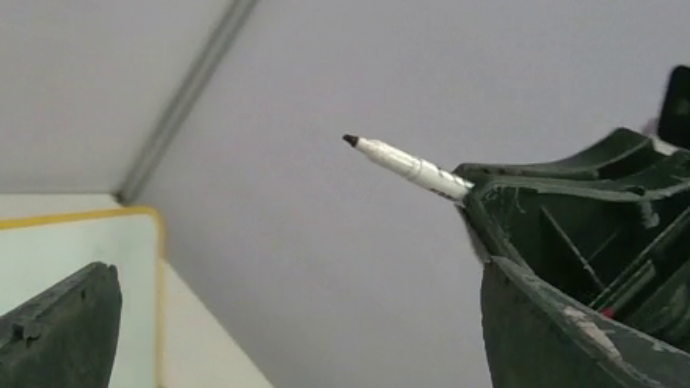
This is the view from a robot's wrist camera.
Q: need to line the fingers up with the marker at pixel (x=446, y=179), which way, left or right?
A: right
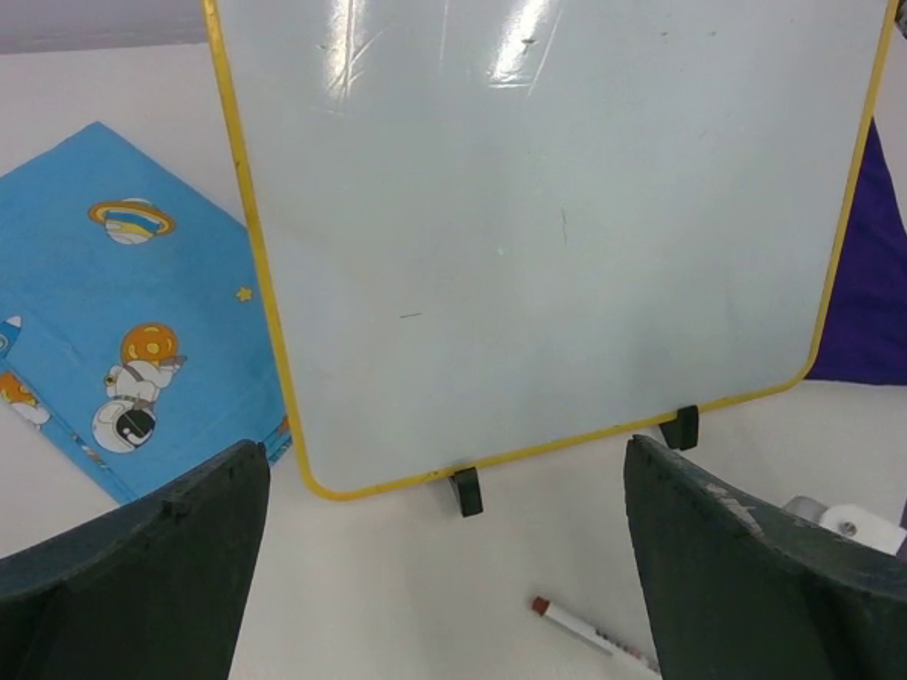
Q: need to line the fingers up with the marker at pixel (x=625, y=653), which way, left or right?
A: right
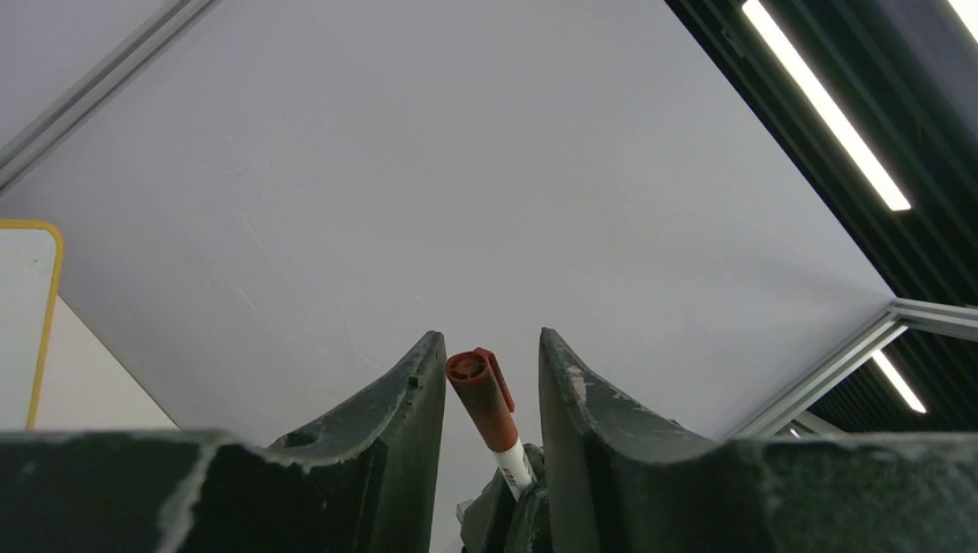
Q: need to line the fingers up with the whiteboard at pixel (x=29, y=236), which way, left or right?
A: left
